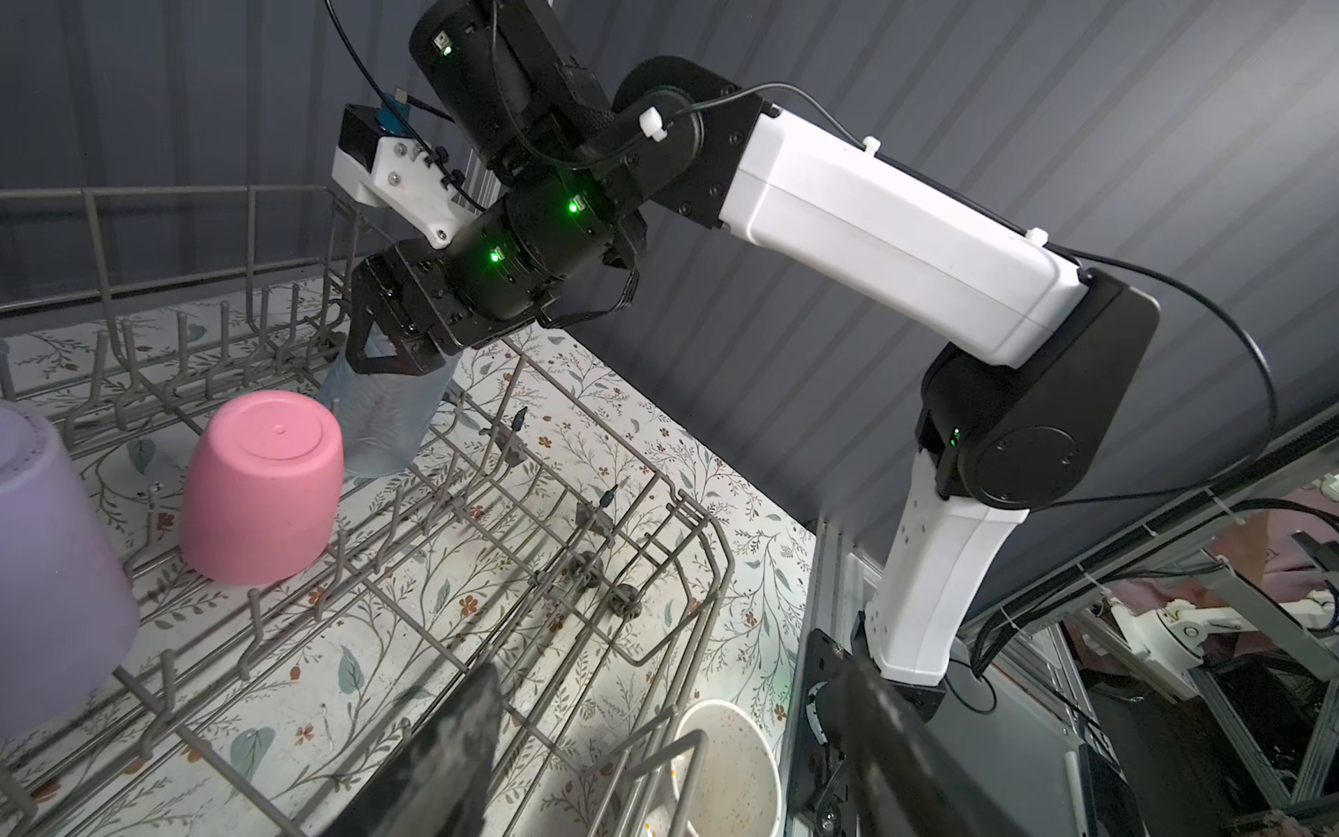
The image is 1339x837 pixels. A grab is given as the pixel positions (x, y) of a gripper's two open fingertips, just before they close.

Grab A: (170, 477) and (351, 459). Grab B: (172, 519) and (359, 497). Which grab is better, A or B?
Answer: A

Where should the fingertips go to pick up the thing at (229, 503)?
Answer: [[160, 474], [361, 466]]

